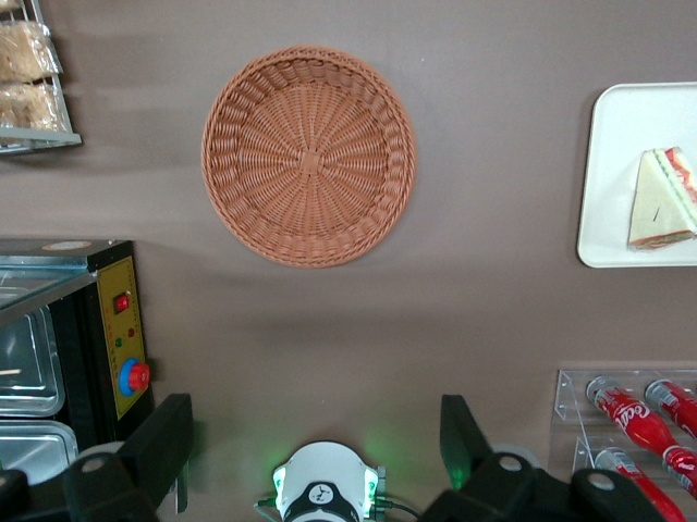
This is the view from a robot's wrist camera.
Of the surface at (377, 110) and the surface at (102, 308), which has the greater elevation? surface at (102, 308)
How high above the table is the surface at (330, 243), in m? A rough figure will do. 0.03
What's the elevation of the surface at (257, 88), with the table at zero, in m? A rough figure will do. 0.03
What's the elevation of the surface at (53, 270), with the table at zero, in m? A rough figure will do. 0.12
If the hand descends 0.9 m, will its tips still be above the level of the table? No.
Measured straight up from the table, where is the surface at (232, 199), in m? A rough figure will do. 0.03
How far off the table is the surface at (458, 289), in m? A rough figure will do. 0.00
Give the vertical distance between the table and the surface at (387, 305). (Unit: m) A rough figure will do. 0.00
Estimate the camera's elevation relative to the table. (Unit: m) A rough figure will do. 0.64
